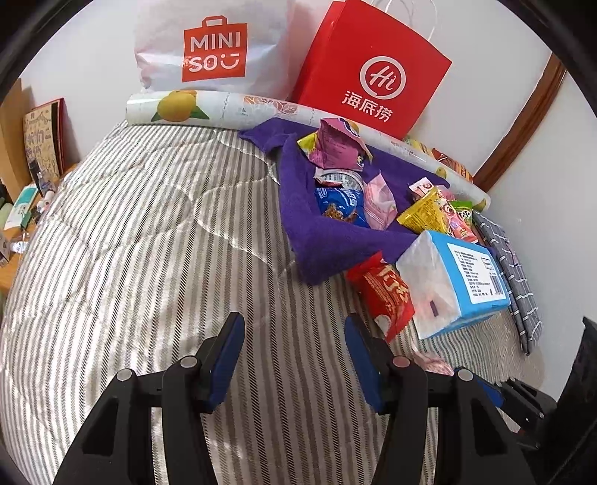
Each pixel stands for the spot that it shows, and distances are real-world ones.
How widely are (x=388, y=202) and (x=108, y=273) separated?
0.836 feet

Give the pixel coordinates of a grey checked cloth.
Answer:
(515, 276)

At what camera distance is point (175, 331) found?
125mm

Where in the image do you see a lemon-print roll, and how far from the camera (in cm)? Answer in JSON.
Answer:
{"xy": [223, 106], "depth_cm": 24.5}

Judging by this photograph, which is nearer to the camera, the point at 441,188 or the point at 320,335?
the point at 320,335

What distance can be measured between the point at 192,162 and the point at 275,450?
0.272m

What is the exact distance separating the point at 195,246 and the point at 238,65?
0.259 metres

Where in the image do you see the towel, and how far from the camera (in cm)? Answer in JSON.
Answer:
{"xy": [325, 238], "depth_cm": 16.4}

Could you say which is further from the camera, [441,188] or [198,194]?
[441,188]

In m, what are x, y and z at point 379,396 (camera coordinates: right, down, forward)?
(0.029, 0.047, 0.064)

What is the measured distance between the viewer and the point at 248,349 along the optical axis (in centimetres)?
13.6

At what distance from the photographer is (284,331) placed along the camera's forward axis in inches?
5.90

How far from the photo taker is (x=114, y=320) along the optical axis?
0.365ft

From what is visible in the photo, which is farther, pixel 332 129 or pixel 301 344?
pixel 332 129

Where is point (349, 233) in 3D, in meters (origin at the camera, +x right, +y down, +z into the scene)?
(0.042, -0.020, 0.173)

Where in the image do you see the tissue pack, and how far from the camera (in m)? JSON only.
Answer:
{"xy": [462, 276], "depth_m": 0.163}

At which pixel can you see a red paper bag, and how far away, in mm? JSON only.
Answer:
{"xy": [373, 70], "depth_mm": 260}

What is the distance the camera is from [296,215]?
163 millimetres

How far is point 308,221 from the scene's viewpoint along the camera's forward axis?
161 millimetres

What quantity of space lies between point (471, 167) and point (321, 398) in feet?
2.769

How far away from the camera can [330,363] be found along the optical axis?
14.6 centimetres

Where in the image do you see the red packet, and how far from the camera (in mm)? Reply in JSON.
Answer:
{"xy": [385, 295], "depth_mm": 167}

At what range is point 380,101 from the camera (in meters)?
0.310
